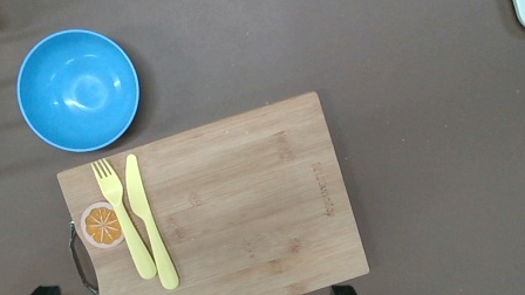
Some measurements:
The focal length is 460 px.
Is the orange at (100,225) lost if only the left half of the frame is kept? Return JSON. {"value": "no"}
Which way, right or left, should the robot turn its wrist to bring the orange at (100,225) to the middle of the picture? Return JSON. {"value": "left"}
